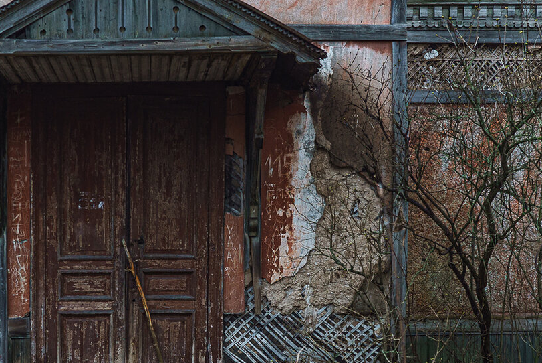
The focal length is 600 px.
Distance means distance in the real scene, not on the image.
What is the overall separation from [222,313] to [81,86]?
2.51 meters

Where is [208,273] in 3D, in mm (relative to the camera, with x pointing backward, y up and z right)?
(-5631, -867, -594)

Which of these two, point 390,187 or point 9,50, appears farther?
point 390,187

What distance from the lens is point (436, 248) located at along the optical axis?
5.65m

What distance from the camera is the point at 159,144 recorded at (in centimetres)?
565

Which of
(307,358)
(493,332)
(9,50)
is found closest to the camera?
(9,50)

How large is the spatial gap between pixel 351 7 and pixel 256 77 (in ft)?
4.33

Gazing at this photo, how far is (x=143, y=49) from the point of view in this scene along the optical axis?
4.61m

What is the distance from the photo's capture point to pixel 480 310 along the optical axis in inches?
213

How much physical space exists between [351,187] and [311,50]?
144cm

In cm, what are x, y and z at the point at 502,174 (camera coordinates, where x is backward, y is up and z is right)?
(-476, 5, 181)

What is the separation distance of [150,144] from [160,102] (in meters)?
0.41

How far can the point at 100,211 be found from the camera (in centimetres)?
560

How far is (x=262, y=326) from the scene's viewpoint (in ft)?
18.3

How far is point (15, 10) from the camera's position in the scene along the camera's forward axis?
14.9 feet

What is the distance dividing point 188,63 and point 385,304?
9.08 ft

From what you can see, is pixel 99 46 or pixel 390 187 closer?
pixel 99 46

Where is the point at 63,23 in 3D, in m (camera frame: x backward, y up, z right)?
(-4.61, 1.23, -1.62)

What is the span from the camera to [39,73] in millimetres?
5147

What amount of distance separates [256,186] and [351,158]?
955 millimetres

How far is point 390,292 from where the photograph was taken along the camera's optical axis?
5.62 meters

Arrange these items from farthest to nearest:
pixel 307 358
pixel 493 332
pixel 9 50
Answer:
1. pixel 493 332
2. pixel 307 358
3. pixel 9 50

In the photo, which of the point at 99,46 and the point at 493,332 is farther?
the point at 493,332
